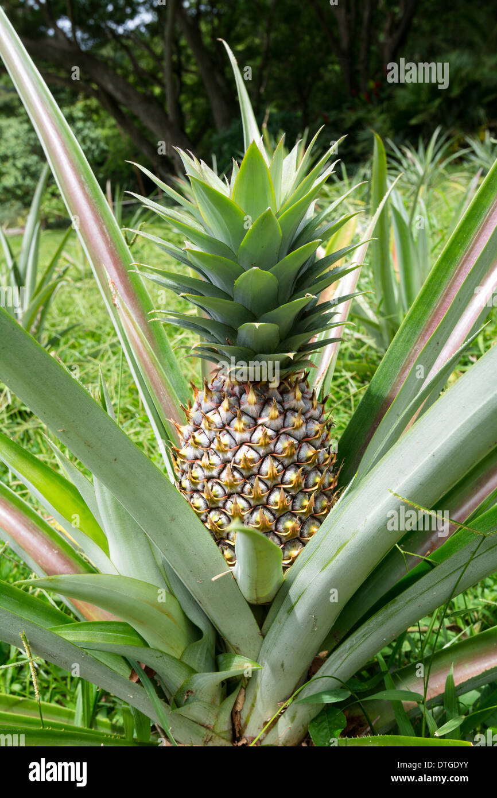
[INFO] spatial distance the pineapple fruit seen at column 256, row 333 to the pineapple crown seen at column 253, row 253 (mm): 59
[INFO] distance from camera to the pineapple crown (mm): 504
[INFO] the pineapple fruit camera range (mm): 509
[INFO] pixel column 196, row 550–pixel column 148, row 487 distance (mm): 65
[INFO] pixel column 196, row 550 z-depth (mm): 453
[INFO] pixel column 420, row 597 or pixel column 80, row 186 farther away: pixel column 80, row 186
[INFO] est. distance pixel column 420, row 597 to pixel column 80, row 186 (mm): 428
